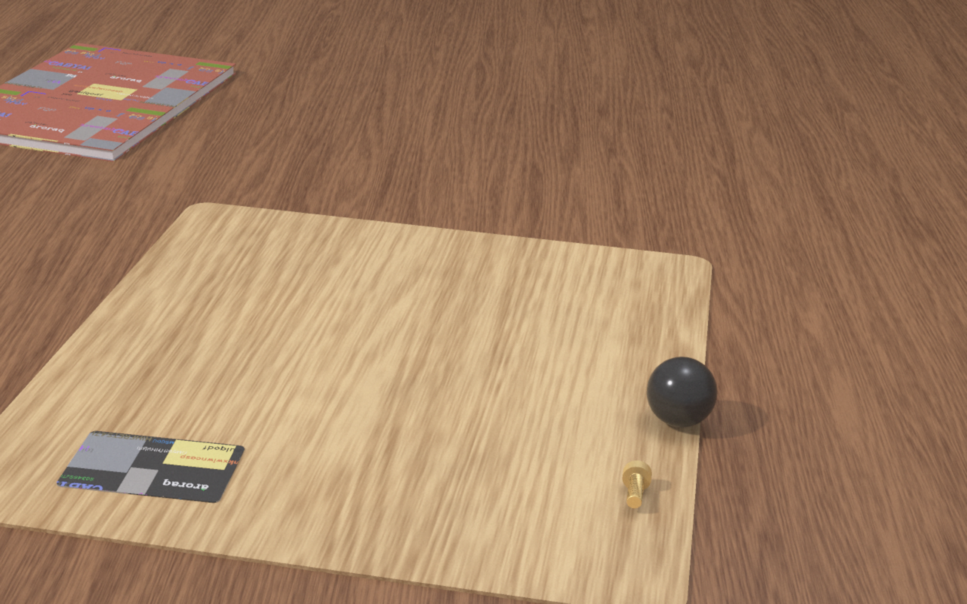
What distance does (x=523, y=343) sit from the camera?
0.92 meters

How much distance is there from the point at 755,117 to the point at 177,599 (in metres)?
0.80

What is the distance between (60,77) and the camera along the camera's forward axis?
51.39 inches

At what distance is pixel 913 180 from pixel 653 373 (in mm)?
469

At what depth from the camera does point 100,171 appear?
1143 mm

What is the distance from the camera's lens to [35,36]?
4.724ft

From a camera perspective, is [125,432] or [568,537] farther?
[125,432]

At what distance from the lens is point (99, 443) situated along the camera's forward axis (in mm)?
796

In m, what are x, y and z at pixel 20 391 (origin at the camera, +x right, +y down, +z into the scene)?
(-0.265, 0.051, 0.846)

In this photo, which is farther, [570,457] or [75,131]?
[75,131]

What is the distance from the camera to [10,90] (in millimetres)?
1268

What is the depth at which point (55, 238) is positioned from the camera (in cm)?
103.1

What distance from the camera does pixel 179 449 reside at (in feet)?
2.61

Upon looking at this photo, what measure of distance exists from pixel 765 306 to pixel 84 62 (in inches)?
27.30

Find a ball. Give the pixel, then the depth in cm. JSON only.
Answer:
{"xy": [681, 392], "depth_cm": 81.5}

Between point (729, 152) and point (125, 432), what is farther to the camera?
point (729, 152)

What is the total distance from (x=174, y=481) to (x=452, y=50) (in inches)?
30.84

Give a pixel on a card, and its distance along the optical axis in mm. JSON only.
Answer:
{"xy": [152, 466], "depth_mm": 778}

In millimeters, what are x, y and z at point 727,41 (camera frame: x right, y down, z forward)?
(252, -270, 1530)
